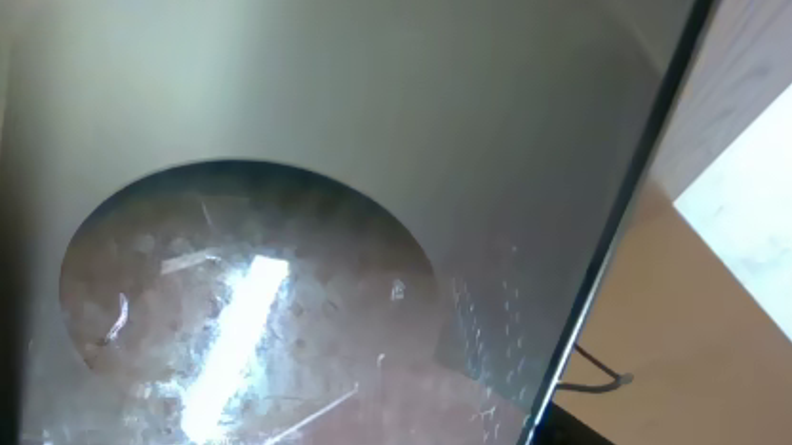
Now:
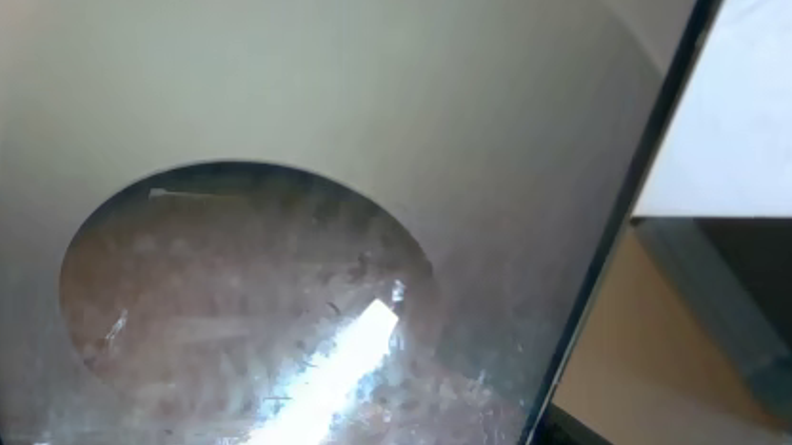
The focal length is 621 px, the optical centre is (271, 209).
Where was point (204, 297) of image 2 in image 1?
moved
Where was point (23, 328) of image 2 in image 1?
moved
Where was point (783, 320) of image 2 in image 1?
out of view
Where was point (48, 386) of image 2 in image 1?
moved
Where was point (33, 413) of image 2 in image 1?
moved
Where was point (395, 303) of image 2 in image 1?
moved
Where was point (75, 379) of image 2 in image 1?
moved
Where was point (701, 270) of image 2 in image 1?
out of view
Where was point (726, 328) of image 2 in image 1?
out of view
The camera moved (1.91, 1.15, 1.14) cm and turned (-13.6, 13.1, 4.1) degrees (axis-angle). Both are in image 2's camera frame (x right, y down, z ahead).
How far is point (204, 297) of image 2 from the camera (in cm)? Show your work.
Same point in image 1: it moved, so can't triangulate
Depth by eye ≈ 7.5 cm
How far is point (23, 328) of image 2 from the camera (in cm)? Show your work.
Same point in image 1: it moved, so can't triangulate
Depth by eye ≈ 7.7 cm
